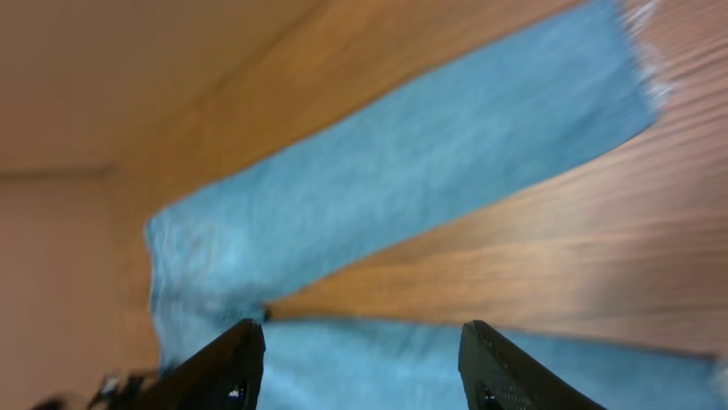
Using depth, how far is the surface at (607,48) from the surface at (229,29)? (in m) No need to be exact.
0.47 m.

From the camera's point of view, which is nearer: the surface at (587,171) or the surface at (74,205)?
The surface at (587,171).

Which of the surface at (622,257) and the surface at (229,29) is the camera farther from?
The surface at (229,29).

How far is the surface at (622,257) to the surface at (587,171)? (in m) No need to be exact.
0.08 m.

